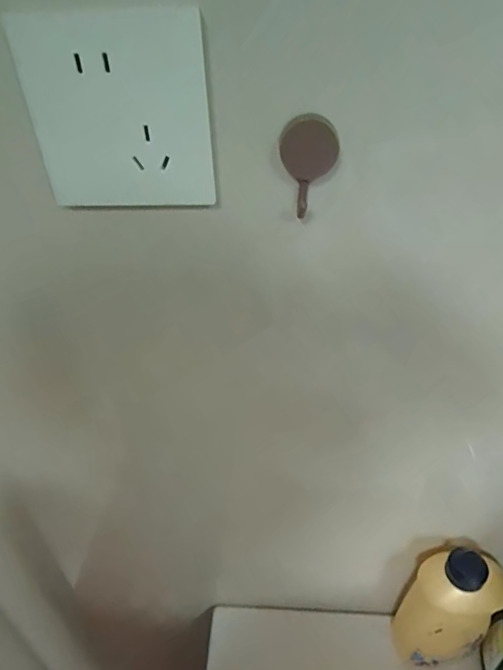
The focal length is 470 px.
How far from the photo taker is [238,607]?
1.817 ft

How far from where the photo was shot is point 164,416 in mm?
404

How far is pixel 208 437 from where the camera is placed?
43.2 cm

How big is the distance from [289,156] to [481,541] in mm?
413

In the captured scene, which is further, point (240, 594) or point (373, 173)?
point (240, 594)

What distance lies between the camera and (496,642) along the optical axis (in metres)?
0.490

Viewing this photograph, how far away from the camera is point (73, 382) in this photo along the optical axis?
36.6 cm

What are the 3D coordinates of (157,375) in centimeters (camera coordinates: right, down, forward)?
(-7.3, 3.1, 36.8)

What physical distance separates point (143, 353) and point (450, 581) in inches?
12.71

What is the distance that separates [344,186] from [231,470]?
11.83 inches

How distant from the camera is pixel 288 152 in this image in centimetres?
23.1

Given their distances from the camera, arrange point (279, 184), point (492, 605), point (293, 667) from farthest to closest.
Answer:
1. point (293, 667)
2. point (492, 605)
3. point (279, 184)

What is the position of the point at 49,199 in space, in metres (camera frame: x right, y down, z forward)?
(-0.098, -0.066, 0.231)

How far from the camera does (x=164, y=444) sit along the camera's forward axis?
16.82 inches

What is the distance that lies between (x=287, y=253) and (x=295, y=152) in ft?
0.230

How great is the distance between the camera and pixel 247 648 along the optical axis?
1.741ft

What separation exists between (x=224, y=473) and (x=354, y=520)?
0.454 ft

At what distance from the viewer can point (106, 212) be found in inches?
10.07

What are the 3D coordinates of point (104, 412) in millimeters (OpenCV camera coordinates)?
(-121, 64, 393)

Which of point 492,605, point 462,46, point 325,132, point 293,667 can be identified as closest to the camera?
point 325,132

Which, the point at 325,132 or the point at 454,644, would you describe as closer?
the point at 325,132

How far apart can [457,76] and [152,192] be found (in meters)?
0.247

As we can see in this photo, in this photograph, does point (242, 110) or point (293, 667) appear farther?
point (293, 667)
